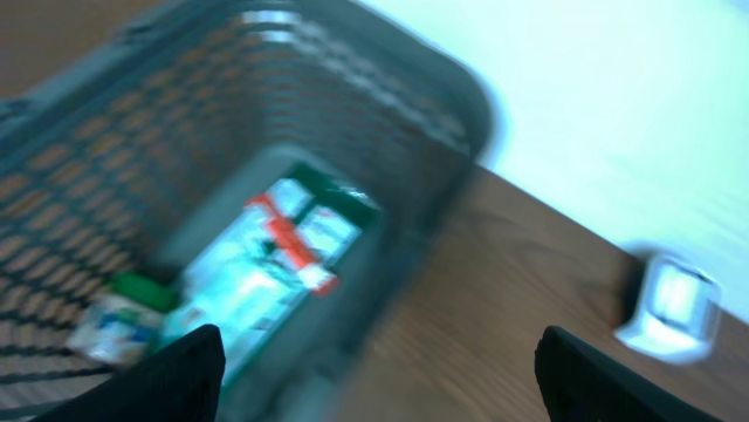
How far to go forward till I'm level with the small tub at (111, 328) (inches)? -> 8.3 inches
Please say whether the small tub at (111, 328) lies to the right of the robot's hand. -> No
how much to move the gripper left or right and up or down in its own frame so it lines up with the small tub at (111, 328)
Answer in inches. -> Left by 10.3 inches, then down by 7.7 inches
